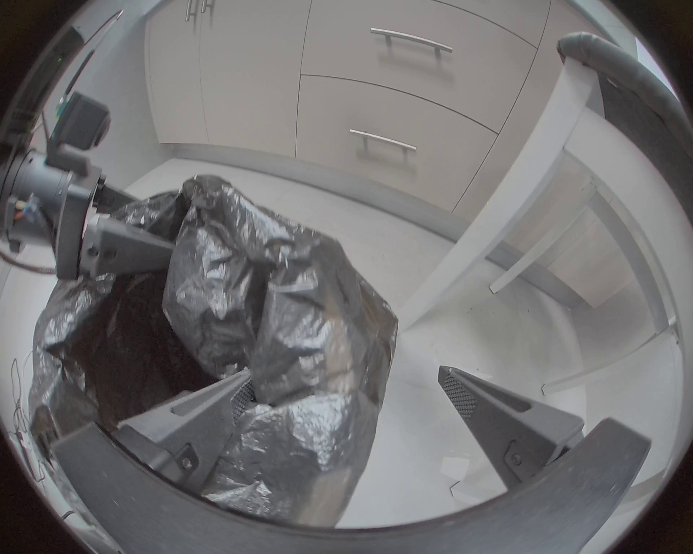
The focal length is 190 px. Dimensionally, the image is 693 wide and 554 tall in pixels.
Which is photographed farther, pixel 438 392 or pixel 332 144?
pixel 332 144

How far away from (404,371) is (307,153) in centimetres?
56.4

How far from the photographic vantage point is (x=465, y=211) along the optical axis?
0.419m

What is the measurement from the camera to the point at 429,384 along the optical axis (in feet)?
0.972

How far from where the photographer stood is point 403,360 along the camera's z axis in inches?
12.42

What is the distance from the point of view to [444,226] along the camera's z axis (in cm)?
52.7

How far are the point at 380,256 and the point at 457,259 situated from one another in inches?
11.12

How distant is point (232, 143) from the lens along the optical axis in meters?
0.467

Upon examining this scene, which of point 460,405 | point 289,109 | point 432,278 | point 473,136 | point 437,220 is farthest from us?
point 437,220

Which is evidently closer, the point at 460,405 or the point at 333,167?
the point at 460,405

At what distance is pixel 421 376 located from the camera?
0.303 metres

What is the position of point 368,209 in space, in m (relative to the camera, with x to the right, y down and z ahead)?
(0.068, -0.210, 0.560)

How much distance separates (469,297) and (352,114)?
1.732ft

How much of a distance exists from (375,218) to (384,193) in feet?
0.269

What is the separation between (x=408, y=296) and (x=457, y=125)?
38.5 cm

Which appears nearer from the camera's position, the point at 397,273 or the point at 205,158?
the point at 397,273

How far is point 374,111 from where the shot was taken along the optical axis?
12.62 inches

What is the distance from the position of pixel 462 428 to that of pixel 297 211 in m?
0.631

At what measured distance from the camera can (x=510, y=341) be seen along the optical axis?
37.3cm

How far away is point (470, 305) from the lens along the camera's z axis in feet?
1.366

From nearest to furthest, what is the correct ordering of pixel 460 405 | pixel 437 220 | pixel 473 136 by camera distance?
1. pixel 460 405
2. pixel 473 136
3. pixel 437 220

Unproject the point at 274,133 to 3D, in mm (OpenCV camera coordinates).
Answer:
(-202, -398, 417)

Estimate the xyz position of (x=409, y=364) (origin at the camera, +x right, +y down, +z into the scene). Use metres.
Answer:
(0.114, 0.159, 0.313)
